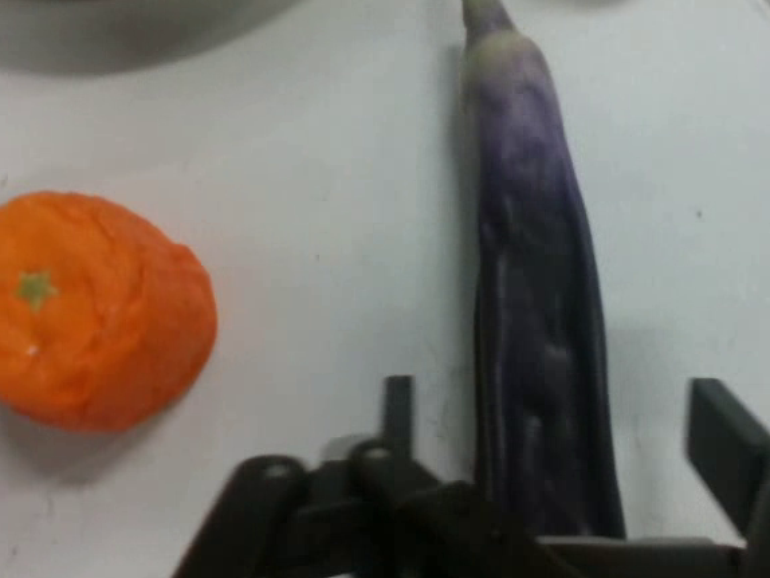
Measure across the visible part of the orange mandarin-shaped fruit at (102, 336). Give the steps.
True size ≈ 5.9 cm
Endpoints: (102, 199), (102, 431)
Apparent size = 431 - 199 = 232 px
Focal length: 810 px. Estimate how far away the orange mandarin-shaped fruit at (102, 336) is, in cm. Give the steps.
Depth = focal length × true size / apparent size = 810 × 5.9 / 232 = 20.6 cm
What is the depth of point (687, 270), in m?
0.235
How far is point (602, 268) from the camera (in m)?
0.236
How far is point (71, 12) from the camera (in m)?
0.252
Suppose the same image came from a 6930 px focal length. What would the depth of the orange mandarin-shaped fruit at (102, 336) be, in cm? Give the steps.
Depth = focal length × true size / apparent size = 6930 × 5.9 / 232 = 176.2 cm
